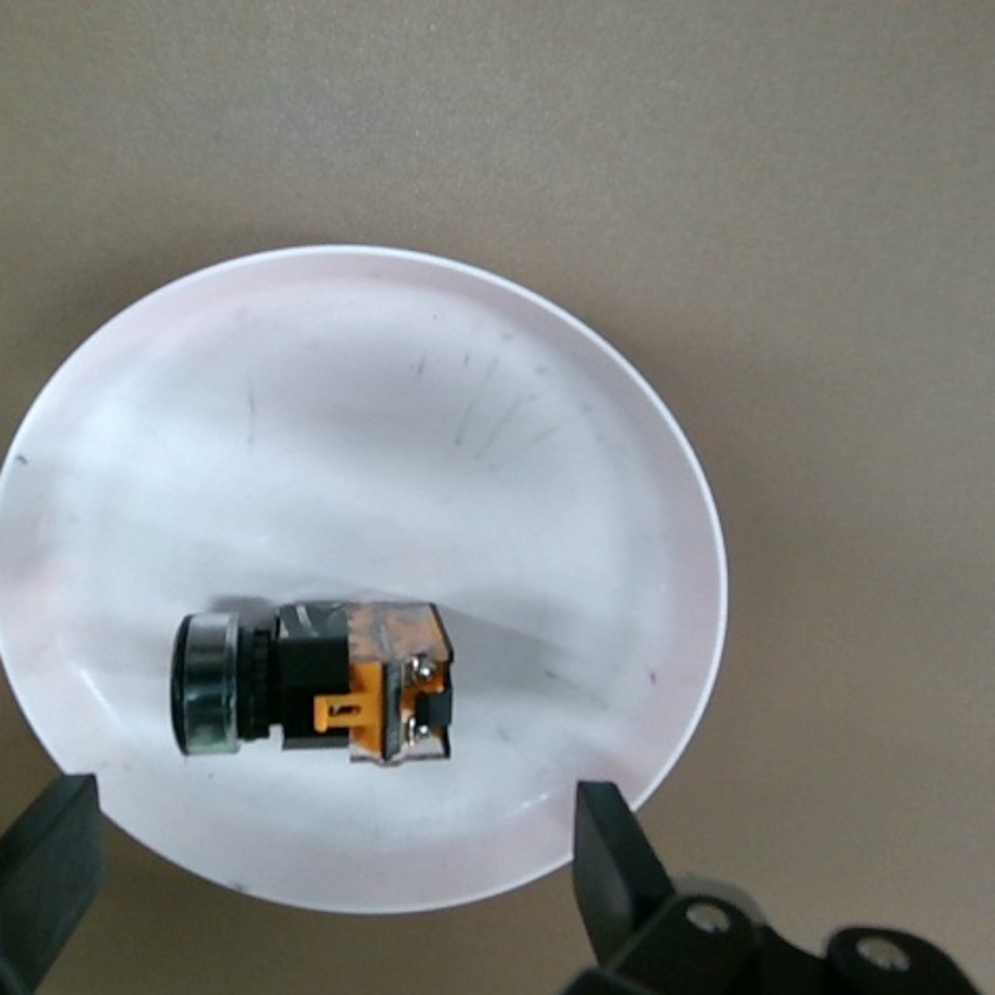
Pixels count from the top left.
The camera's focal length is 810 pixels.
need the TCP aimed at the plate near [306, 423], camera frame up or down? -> up
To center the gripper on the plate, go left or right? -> left
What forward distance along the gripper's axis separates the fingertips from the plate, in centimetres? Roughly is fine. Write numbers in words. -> five centimetres
